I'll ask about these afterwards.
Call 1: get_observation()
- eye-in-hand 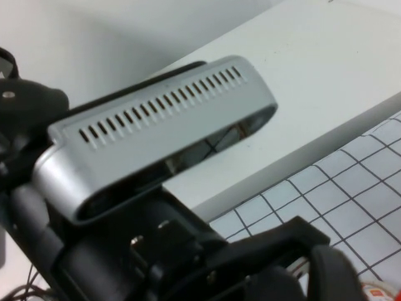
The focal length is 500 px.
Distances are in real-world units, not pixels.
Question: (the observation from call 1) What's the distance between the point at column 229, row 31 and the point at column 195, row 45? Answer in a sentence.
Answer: They're about 4.9 inches apart.

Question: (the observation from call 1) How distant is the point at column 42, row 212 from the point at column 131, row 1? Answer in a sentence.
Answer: It comes to 39.5 inches.

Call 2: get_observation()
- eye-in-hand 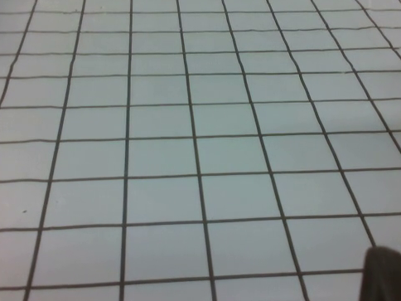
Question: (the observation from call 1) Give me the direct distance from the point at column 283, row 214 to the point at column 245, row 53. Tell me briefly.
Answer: Just about 19.7 inches.

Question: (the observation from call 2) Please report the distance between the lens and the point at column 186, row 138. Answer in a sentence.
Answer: It's 14.6 inches away.

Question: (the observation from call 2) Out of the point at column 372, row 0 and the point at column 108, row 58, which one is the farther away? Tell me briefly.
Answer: The point at column 372, row 0.

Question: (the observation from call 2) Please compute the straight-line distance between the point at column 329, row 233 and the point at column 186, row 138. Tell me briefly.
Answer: Around 4.8 inches.

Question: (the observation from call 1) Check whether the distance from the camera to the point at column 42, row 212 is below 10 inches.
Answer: Yes.

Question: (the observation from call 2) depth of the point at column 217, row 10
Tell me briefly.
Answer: 20.6 inches from the camera.

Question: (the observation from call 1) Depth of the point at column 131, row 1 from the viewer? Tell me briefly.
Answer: Depth: 45.0 inches.

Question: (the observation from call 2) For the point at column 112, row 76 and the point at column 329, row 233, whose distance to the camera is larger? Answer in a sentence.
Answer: That would be the point at column 112, row 76.

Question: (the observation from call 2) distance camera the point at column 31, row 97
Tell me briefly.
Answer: 15.5 inches.

